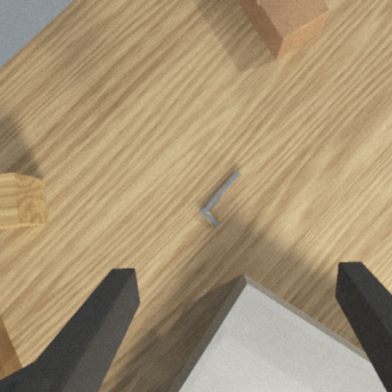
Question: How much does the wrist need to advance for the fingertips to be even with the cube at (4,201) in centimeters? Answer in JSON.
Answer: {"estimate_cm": 5.7}

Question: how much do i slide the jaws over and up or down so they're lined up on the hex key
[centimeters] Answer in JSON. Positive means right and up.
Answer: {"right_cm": -1.2, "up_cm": 1.1}

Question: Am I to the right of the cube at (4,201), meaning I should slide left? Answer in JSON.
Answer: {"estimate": true}

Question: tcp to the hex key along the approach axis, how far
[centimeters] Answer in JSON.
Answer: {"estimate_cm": 8.5}

